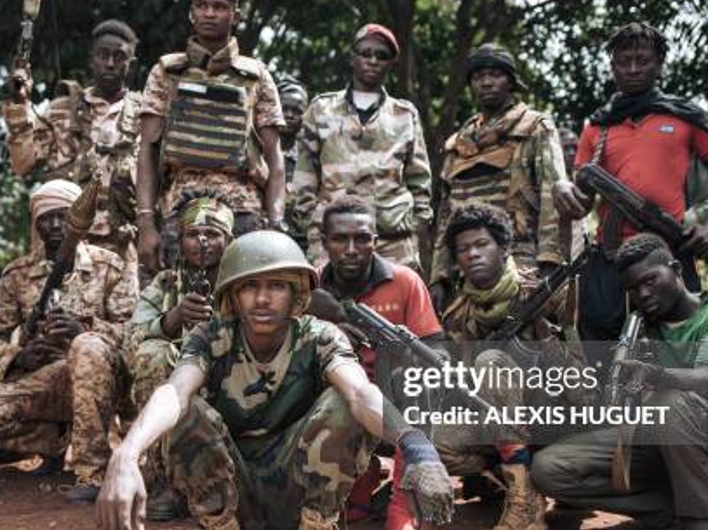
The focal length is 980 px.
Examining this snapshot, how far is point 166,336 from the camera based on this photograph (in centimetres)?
455

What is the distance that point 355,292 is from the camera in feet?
15.4

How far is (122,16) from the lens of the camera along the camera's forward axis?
10828mm

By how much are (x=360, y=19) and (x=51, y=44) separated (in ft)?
15.5

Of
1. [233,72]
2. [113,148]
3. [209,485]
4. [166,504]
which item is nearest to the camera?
[209,485]

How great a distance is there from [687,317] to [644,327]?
0.19m

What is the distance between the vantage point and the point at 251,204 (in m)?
5.08

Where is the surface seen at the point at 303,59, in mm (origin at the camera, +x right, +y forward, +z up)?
(-711, 13708, 2880)

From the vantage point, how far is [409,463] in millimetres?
3038

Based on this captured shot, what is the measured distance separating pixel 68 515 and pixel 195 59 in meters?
2.37

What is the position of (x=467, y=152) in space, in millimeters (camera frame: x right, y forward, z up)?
(687, 6026, 690)

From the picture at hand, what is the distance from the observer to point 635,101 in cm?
539

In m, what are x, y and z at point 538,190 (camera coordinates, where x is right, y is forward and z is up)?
(1.08, 5.85, 0.44)

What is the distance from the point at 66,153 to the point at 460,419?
3496 mm

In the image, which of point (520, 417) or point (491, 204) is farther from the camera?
point (491, 204)

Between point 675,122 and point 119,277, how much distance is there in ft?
10.2

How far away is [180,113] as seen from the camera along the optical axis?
16.4ft

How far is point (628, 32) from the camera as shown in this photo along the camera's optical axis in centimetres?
535

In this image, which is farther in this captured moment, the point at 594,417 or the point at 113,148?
the point at 113,148

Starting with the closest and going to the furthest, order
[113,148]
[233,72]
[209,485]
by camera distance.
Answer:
[209,485], [233,72], [113,148]

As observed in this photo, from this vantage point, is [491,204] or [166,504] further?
[491,204]

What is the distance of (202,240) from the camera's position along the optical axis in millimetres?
4499

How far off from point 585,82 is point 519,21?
144 centimetres
